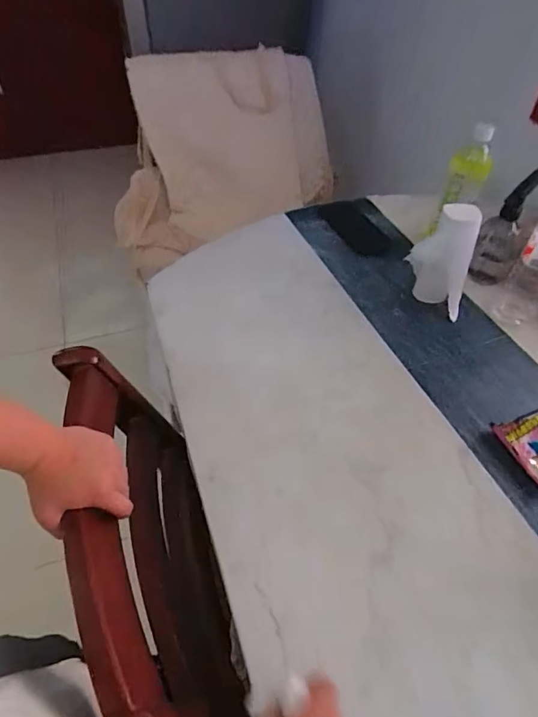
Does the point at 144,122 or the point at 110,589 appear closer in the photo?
the point at 110,589

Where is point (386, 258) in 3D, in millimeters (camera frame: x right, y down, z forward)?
(220, -186, 831)

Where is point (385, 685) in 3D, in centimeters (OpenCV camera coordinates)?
(11.2, 31.6, 43.1)

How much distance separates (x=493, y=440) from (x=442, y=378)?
11.0cm

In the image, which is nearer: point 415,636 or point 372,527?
point 415,636

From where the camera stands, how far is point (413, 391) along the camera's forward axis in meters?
0.62

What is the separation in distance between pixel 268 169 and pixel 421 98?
47.3cm

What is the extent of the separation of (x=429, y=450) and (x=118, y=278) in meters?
1.37

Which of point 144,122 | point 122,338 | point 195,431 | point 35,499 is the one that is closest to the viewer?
point 35,499

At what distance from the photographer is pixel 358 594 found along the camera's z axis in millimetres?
476

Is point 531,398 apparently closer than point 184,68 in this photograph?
Yes

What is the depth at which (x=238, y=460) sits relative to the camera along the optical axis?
56.3 cm

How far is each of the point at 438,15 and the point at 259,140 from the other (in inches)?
21.46

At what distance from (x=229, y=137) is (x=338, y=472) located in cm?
115.2

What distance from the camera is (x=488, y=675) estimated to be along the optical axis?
1.421ft

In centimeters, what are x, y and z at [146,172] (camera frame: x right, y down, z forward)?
(-37.9, -57.8, 138.3)

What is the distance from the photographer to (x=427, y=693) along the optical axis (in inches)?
16.76

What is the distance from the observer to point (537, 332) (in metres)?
0.76

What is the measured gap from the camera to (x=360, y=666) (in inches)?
17.18

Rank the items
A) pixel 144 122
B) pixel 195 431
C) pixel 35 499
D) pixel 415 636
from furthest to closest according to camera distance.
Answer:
pixel 144 122 → pixel 195 431 → pixel 415 636 → pixel 35 499

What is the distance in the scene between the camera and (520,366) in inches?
26.43

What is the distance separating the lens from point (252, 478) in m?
0.55

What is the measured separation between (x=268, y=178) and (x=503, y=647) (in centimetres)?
132.3
